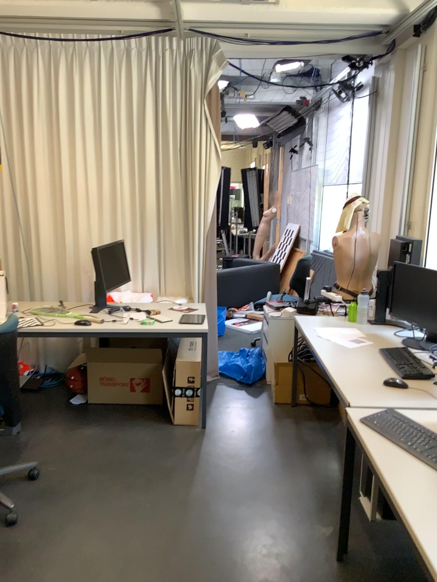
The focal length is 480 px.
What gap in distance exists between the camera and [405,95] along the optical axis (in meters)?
3.74

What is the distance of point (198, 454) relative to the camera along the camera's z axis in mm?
3047

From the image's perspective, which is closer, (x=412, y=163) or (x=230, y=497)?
(x=230, y=497)

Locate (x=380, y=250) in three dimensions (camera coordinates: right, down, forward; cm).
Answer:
(127, -27, 378)

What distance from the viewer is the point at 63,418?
349 cm

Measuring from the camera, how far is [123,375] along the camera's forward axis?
376 cm

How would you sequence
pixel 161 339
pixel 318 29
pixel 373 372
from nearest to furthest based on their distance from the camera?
pixel 373 372, pixel 161 339, pixel 318 29

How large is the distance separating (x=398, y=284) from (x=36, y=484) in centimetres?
252

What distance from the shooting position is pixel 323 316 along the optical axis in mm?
3812

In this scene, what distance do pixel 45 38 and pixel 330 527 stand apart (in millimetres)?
3896

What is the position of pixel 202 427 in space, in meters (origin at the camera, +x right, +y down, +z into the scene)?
(-0.11, 1.01, 3.41)

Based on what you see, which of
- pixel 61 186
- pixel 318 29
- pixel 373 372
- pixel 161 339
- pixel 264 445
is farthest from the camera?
pixel 61 186

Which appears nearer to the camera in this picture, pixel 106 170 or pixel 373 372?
pixel 373 372

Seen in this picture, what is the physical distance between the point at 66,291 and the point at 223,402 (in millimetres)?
1683

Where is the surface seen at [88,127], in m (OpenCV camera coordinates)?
(-1.06, -1.29, 3.97)

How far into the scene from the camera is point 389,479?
5.12 ft

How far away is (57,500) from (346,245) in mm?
2608

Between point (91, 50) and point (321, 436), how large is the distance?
3.39 m

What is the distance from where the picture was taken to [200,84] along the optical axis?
389cm

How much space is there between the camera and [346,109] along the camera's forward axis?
192 inches

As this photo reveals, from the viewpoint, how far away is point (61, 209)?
161 inches

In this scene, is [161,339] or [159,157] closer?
[161,339]

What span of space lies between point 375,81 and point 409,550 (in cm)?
359
